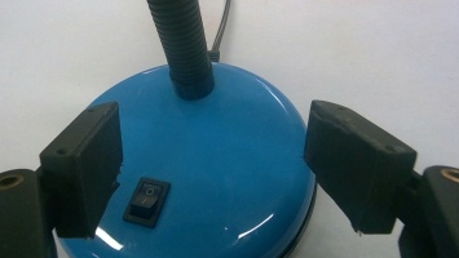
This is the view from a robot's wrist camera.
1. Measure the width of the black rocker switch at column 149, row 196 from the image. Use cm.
1.4 centimeters
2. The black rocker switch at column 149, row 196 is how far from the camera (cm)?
12.1 centimeters
